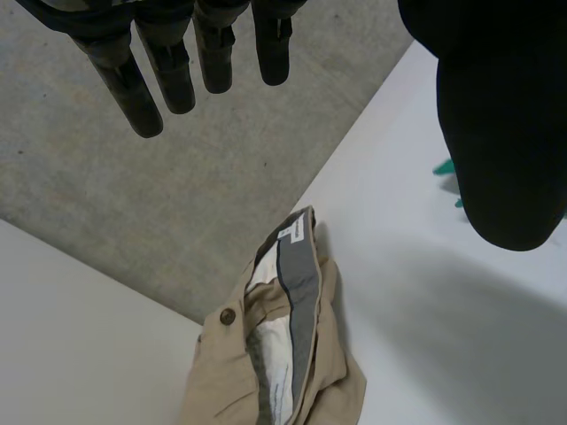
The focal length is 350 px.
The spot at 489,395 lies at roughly 20.1 cm from the camera.
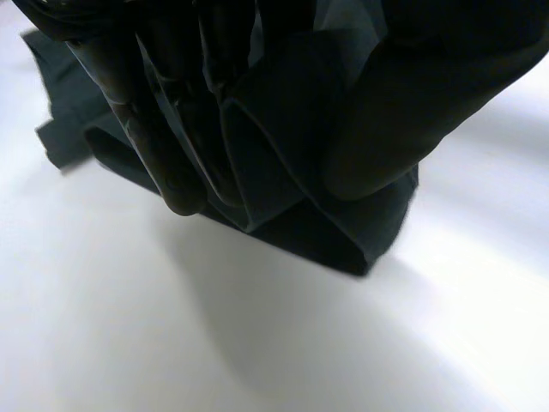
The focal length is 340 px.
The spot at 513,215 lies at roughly 24.2 cm from the camera.
